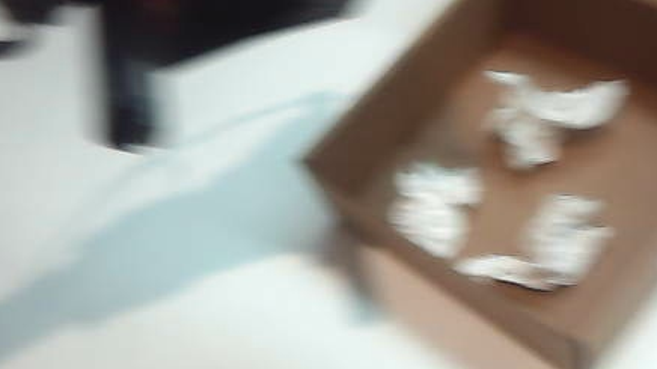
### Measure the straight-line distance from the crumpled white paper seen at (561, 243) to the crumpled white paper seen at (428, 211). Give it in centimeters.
My estimate is 8.1 centimetres.

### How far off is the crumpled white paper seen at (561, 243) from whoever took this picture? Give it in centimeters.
Depth: 35.4 centimetres.

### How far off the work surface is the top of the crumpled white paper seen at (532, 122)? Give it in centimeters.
It reaches 4.7 centimetres.

